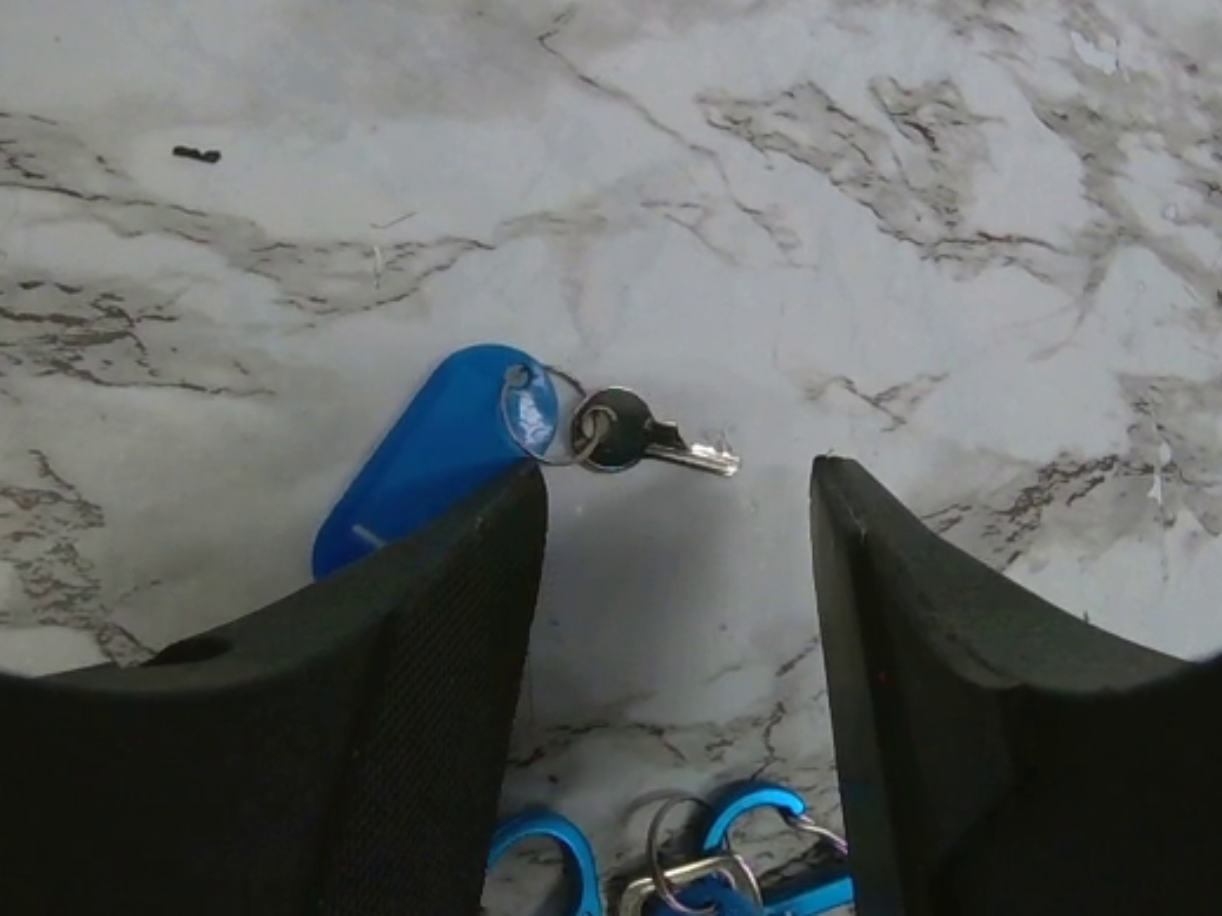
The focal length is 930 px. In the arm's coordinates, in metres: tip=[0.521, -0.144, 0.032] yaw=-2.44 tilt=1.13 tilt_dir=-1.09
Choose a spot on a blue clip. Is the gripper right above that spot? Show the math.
Blue clip: pixel (538, 822)
Where the gripper would land: (645, 484)
Error right in the picture ≈ -0.018 m
Error up in the picture ≈ -0.053 m
Picture right, in the arm's axes = (cos(yaw), sin(yaw)) = (cos(-2.44), sin(-2.44)) = (-0.764, -0.645)
Picture up, in the arm's axes = (-sin(yaw), cos(yaw)) = (0.645, -0.764)
Move = error right * picture right + error up * picture up = -0.018 * (-0.764, -0.645) + (-0.053) * (0.645, -0.764) = (-0.020, 0.052) m
Goal = tip + move = (0.521, -0.144) + (-0.020, 0.052) = (0.501, -0.092) m
Length of the move = sqrt((-0.020)^2 + 0.052^2) = 0.056 m
Lined up (within 0.02 m)? 0.056 >= 0.02, so no
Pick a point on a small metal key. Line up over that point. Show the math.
Small metal key: pixel (611, 410)
Where the gripper would land: (645, 484)
Error right in the picture ≈ -0.007 m
Error up in the picture ≈ 0.012 m
Picture right, in the arm's axes = (cos(yaw), sin(yaw)) = (cos(-2.44), sin(-2.44)) = (-0.764, -0.645)
Picture up, in the arm's axes = (-sin(yaw), cos(yaw)) = (0.645, -0.764)
Move = error right * picture right + error up * picture up = -0.007 * (-0.764, -0.645) + 0.012 * (0.645, -0.764) = (0.013, -0.005) m
Goal = tip + move = (0.521, -0.144) + (0.013, -0.005) = (0.534, -0.149) m
Length of the move = sqrt(0.013^2 + (-0.005)^2) = 0.014 m
Lined up before moving (within 0.02 m)? 0.014 < 0.02, so yes
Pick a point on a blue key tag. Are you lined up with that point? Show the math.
Blue key tag: pixel (448, 443)
Where the gripper would land: (645, 484)
Error right in the picture ≈ -0.034 m
Error up in the picture ≈ 0.004 m
Picture right, in the arm's axes = (cos(yaw), sin(yaw)) = (cos(-2.44), sin(-2.44)) = (-0.764, -0.645)
Picture up, in the arm's axes = (-sin(yaw), cos(yaw)) = (0.645, -0.764)
Move = error right * picture right + error up * picture up = -0.034 * (-0.764, -0.645) + 0.004 * (0.645, -0.764) = (0.029, 0.019) m
Goal = tip + move = (0.521, -0.144) + (0.029, 0.019) = (0.550, -0.125) m
Length of the move = sqrt(0.029^2 + 0.019^2) = 0.035 m
Lined up (within 0.02 m)? 0.035 >= 0.02, so no
